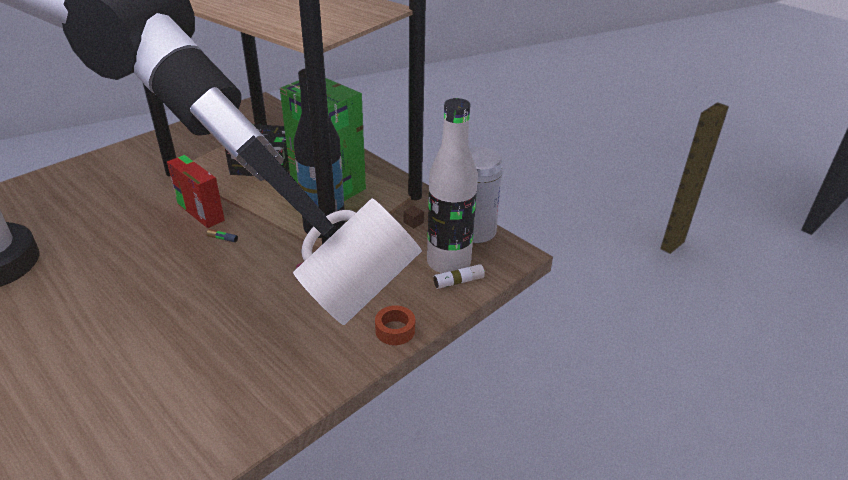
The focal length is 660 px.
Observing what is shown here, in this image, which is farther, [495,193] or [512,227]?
[512,227]

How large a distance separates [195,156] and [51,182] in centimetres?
21.8

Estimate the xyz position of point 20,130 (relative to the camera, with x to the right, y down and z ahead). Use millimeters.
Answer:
(-1756, -476, 2883)

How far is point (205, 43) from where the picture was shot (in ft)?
9.921

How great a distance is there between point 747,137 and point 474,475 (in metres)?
2.197

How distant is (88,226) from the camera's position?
3.099 ft

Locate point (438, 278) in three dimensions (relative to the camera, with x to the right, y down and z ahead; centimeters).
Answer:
(1.8, 4.9, 84.2)

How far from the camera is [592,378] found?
1867 mm

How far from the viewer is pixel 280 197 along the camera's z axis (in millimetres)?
1002

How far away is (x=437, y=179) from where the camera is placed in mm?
797

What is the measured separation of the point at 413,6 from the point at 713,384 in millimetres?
1489

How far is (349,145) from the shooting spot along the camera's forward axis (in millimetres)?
952

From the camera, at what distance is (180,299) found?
2.717ft

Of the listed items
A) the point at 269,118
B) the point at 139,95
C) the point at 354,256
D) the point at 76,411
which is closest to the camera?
the point at 354,256

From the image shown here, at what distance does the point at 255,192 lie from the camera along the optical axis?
1012mm

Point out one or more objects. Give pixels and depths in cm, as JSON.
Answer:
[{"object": "cube", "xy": [413, 217], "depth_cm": 94.2}, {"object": "mug", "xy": [355, 260], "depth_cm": 56.2}]

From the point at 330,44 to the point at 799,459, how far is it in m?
1.600

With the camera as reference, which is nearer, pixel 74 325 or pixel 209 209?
pixel 74 325
